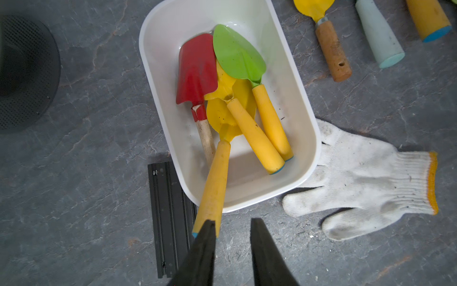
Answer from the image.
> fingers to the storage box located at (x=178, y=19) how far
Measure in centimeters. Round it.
23 centimeters.
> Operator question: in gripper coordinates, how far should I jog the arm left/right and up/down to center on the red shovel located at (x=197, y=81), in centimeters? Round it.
5 centimeters left; 5 centimeters up.
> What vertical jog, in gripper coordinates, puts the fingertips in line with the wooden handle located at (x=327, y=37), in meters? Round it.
0.11 meters up.
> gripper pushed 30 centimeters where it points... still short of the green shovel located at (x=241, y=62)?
No.
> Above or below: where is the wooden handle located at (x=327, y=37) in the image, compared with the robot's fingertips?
Above.
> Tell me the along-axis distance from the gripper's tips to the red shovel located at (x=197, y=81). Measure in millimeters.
165 millimeters.
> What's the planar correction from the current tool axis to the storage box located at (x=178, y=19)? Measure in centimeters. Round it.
7 centimeters left; 12 centimeters up.
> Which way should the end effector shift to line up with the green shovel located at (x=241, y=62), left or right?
Right.
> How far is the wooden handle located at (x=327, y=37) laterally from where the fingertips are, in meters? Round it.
0.14 meters right.
